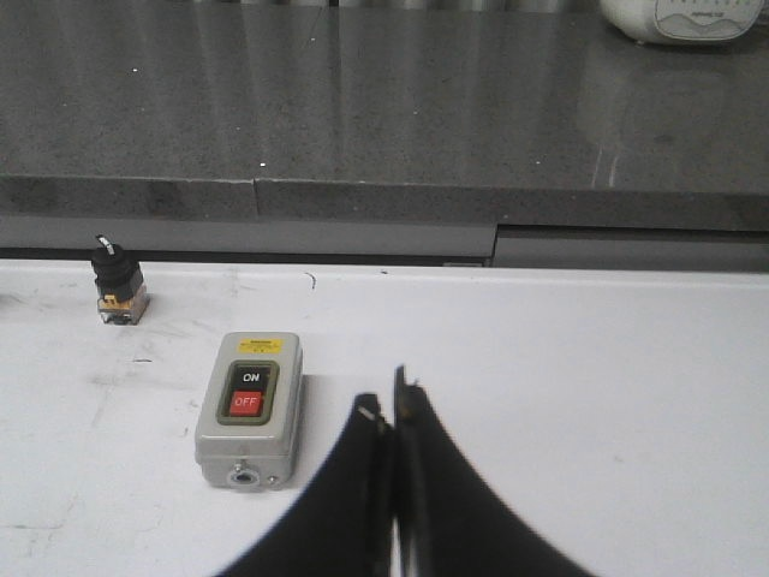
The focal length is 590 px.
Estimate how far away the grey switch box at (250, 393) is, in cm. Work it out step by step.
Physical span ≈ 10.7 cm
Edge pixels: (241, 489), (256, 331)
Span in pixels = sqrt((256 - 241)^2 + (489 - 331)^2) = 159 px
Distance = focal length * physical span / span in pixels = 590 * 10.7 / 159 = 39.7 cm
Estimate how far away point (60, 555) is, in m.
0.35
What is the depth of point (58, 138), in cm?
57.1
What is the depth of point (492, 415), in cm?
44.0
